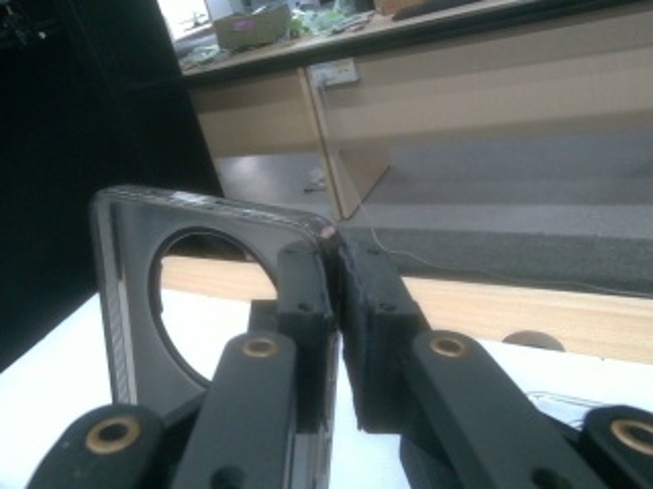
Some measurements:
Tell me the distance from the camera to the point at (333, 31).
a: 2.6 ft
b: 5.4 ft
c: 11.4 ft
b
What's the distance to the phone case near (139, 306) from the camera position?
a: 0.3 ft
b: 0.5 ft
b
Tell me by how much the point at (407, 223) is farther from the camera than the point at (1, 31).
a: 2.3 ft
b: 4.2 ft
a
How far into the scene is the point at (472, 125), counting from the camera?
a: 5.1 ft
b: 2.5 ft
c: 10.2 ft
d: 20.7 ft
a
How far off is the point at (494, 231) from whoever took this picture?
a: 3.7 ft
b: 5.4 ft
b
